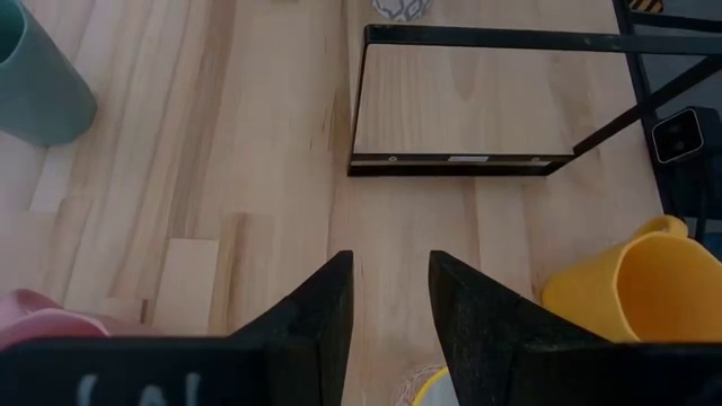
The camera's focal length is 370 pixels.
the green mug at pixel (49,107) depth from viewpoint = 29 cm
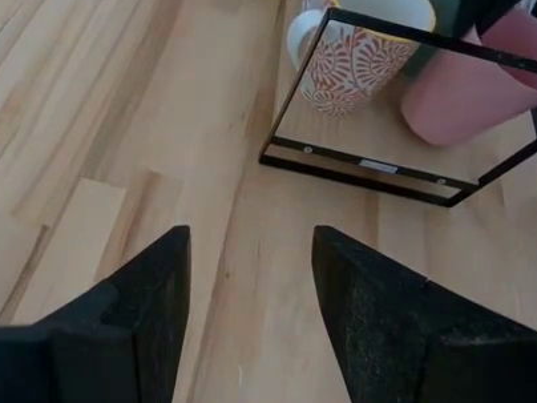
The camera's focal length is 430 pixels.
the pink mug at pixel (469,92) depth from viewpoint = 33 cm
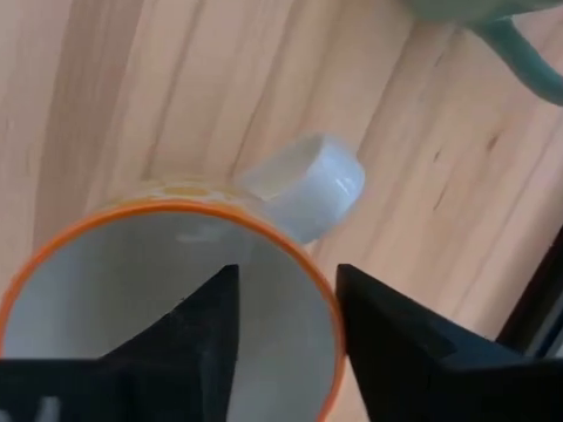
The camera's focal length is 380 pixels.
the handle at pixel (553,87) depth from viewpoint = 13 cm
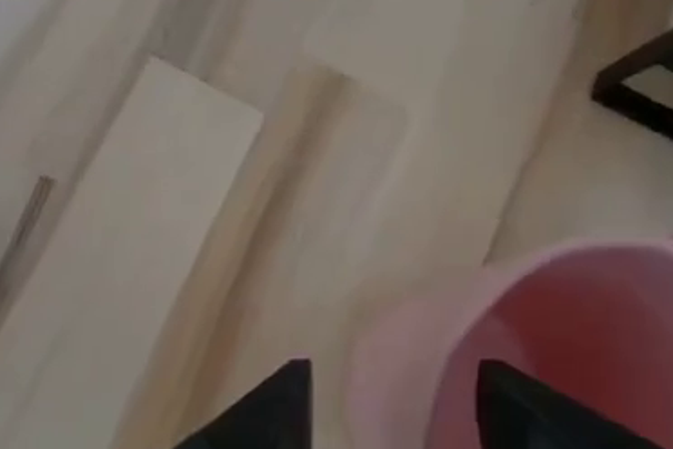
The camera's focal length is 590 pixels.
the pink mug at pixel (630,321) depth from viewpoint = 15 cm
